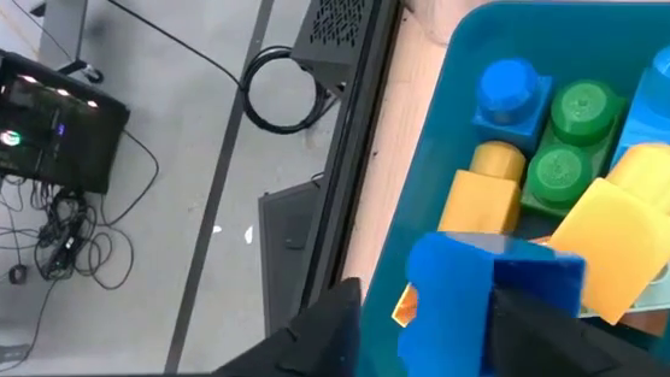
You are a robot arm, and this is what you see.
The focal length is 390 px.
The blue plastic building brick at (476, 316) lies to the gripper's right.
